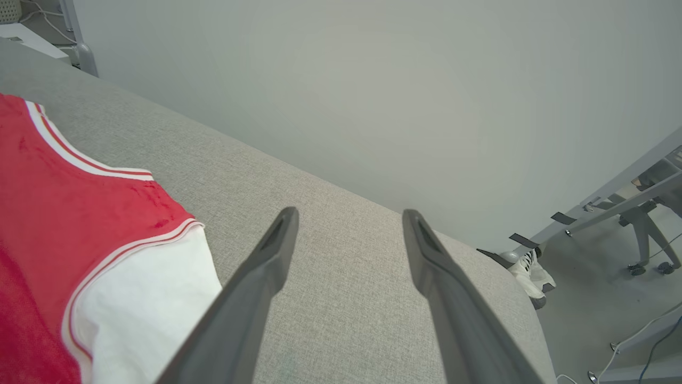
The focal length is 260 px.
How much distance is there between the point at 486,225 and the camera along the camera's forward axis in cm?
59.3

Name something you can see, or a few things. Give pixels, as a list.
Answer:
- shoe (533, 272)

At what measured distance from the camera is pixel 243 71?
0.54m

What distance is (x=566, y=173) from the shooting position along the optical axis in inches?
18.37

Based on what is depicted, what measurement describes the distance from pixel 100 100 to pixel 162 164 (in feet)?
0.52

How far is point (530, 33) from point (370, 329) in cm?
44.5

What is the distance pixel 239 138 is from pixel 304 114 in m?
0.20

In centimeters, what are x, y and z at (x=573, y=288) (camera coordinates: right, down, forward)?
(103.9, 43.1, 112.6)

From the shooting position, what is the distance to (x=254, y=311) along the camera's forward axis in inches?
2.77

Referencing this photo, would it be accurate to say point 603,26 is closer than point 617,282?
Yes

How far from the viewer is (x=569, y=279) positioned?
115.6 cm

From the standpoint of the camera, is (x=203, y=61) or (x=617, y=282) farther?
(x=617, y=282)

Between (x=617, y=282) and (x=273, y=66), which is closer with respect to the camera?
(x=273, y=66)

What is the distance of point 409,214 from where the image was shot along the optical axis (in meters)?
0.10

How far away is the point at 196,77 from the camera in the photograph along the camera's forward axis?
22.92 inches

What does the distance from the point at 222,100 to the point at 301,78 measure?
216mm

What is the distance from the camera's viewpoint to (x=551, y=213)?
52.8 cm

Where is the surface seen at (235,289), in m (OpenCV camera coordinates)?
(-0.028, 0.026, 0.070)
